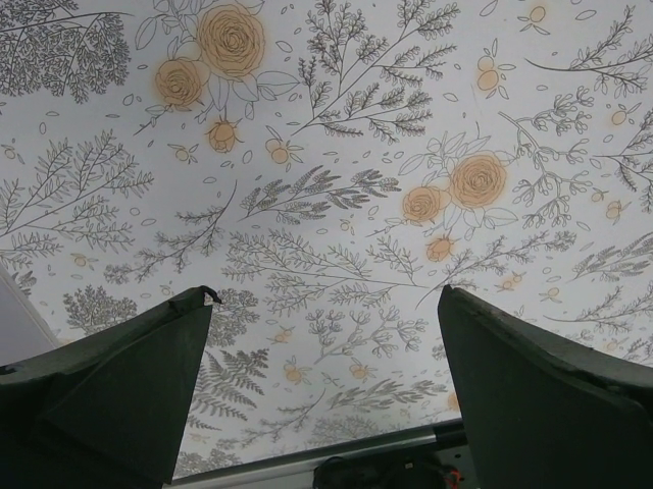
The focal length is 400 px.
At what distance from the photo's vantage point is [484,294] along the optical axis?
12.54 inches

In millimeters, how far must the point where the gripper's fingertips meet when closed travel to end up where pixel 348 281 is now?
160

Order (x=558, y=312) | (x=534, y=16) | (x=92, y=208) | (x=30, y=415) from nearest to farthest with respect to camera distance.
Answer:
(x=30, y=415), (x=534, y=16), (x=92, y=208), (x=558, y=312)

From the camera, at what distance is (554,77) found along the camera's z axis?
24.6cm

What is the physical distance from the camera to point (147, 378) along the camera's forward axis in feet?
0.337

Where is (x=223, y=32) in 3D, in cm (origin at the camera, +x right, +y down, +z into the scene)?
(-6.0, -12.6, 22.9)

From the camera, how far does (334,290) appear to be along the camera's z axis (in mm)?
312

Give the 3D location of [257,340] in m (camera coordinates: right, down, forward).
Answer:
(-0.059, 0.074, 0.331)

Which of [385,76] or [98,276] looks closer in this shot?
[385,76]

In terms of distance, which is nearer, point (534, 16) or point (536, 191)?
point (534, 16)

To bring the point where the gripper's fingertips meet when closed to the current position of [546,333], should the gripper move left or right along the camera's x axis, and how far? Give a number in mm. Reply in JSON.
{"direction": "right", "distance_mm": 53}

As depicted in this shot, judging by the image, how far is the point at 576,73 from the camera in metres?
0.245

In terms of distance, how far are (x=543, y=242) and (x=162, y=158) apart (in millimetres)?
278

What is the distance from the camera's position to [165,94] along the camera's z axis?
9.56 inches

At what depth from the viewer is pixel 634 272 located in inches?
12.33

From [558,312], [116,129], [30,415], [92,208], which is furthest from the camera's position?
[558,312]

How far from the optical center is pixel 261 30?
22.9 centimetres

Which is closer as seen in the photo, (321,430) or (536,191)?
(536,191)

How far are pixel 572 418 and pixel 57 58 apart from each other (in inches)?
11.61

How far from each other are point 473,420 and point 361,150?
18.9cm

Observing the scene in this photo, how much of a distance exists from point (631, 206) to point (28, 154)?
41.6 centimetres

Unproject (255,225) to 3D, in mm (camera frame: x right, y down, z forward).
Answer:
(-52, -18, 284)

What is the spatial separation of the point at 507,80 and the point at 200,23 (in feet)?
0.612

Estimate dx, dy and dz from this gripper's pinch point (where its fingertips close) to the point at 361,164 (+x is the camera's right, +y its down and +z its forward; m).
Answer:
(0.024, -0.075, 0.118)

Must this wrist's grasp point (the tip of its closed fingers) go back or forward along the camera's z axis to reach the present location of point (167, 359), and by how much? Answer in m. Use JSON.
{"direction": "back", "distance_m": 0.035}

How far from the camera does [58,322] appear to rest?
31.6 centimetres

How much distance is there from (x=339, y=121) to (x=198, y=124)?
0.292 feet
